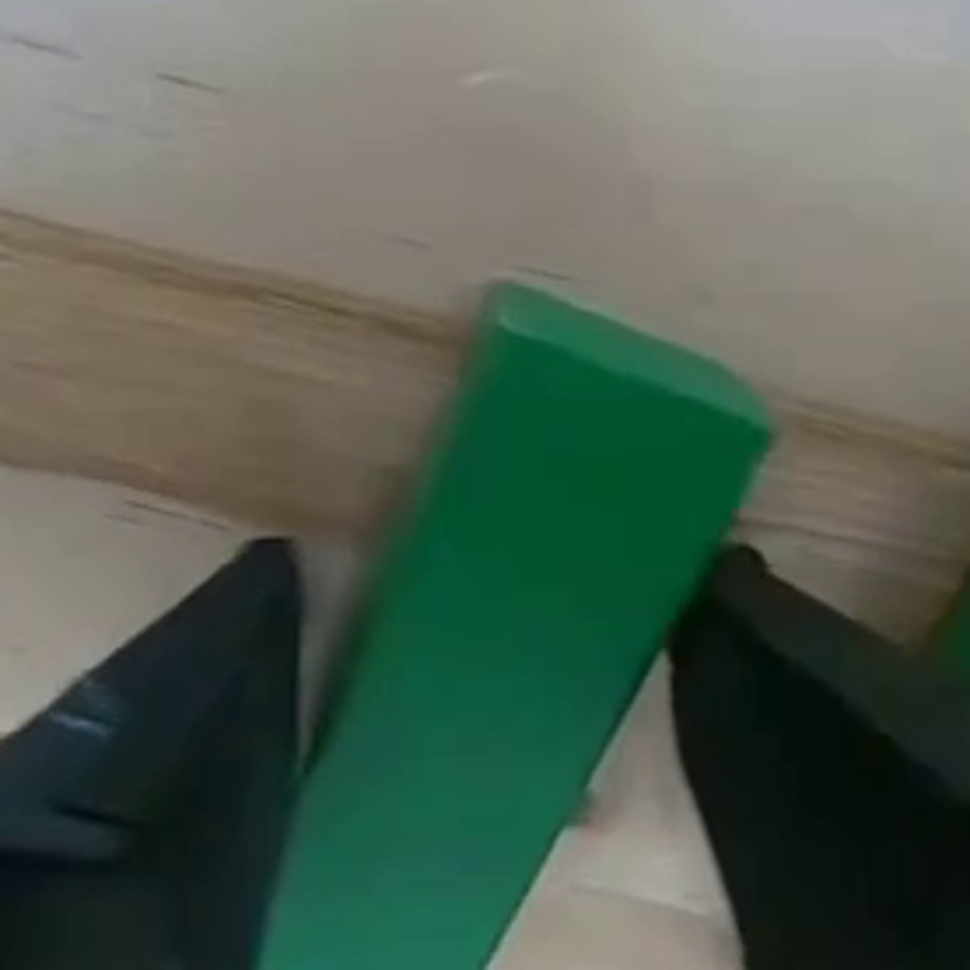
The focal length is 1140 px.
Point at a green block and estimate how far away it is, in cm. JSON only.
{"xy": [548, 551], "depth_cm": 9.1}
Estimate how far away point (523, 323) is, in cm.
8.8
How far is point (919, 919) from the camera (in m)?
0.065
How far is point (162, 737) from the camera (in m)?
0.068
